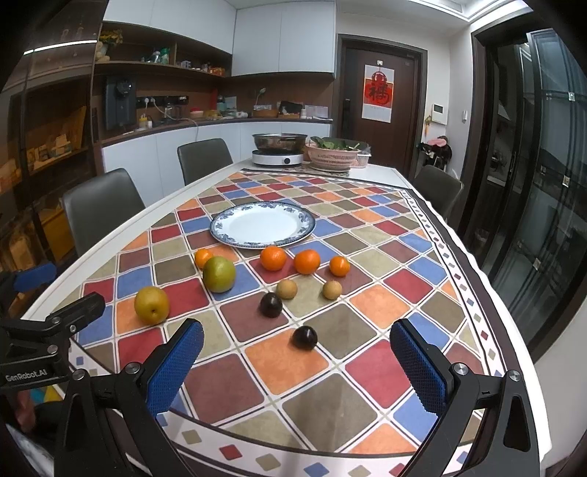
(1) The surface at (134, 260) or the surface at (465, 234), farther from camera?
1) the surface at (465, 234)
2) the surface at (134, 260)
Solution: 1
(2) Report the depth value at the surface at (385, 90).
1) 1309 millimetres
2) 3774 millimetres
3) 2652 millimetres
4) 1863 millimetres
Solution: 4
(3) camera to the surface at (157, 258) longer than camera to the surface at (385, 367)?
1) Yes
2) No
Solution: 1
(4) Let me know the depth of the surface at (368, 120).
1) 4586 millimetres
2) 9996 millimetres
3) 21790 millimetres
4) 2104 millimetres
Solution: 4
(5) how far away is the surface at (114, 330) from the camera in this shot
1) 124 millimetres
2) 215 millimetres
Solution: 2
